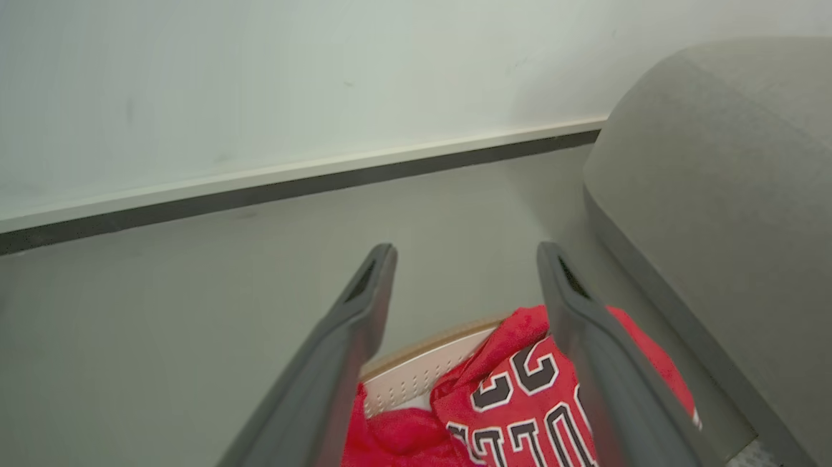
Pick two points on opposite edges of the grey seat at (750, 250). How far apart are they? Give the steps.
Real size ~ 46.1 cm
Edges: (750, 39), (750, 422)
Apparent size = 422 - 39 = 383 px
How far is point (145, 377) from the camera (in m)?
0.41
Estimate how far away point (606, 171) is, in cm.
51.0
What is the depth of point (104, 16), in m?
0.35
